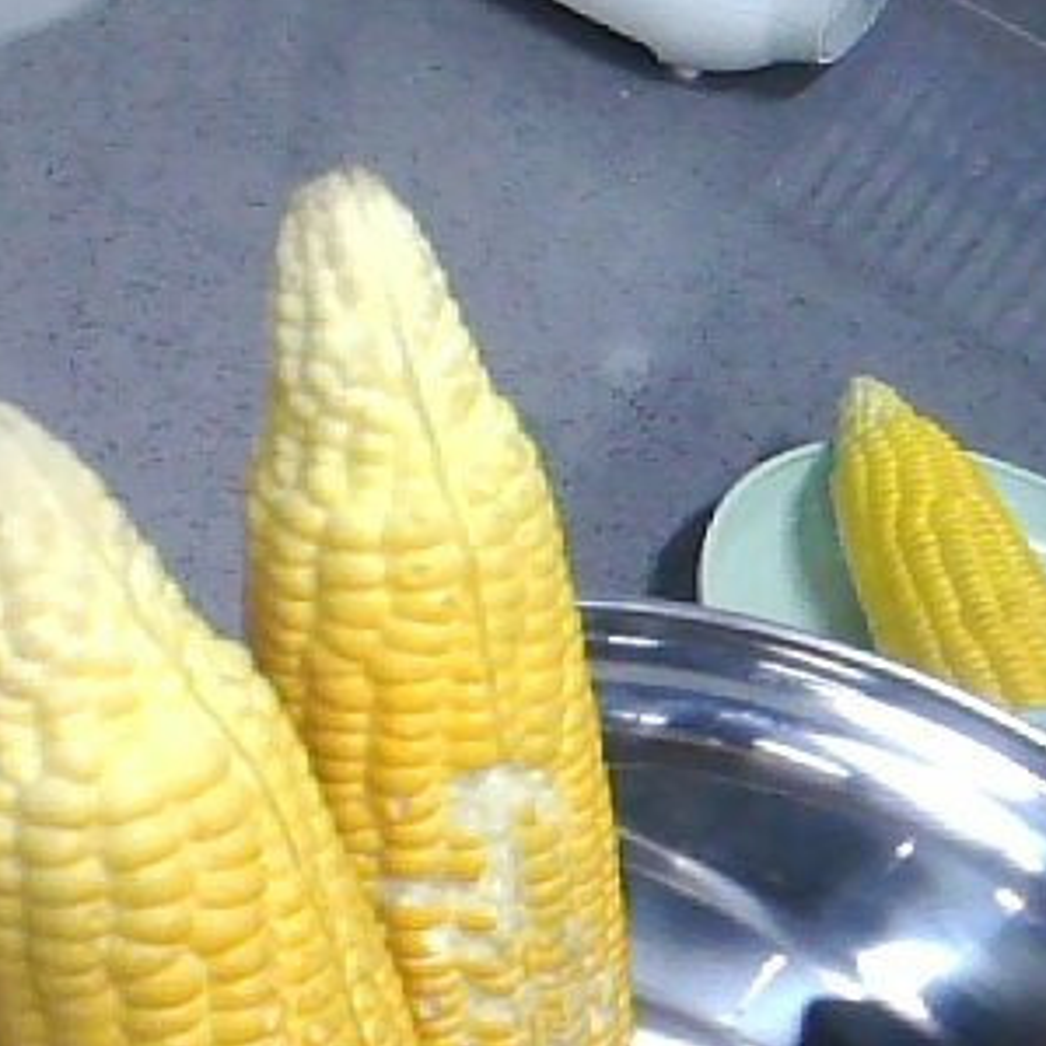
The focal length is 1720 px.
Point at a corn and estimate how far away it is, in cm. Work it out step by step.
Location: (960, 596)
Edges: (869, 621), (1019, 525)
Size in the image = √((1019 − 869)² + (621 − 525)²) = 178 px
Physical size ≈ 5.1 cm
Depth = focal length × physical size ÷ size in the image = 1720 × 5.1 ÷ 178 = 49.3 cm
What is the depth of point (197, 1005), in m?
0.179
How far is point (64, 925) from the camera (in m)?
0.174
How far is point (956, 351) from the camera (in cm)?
65.5
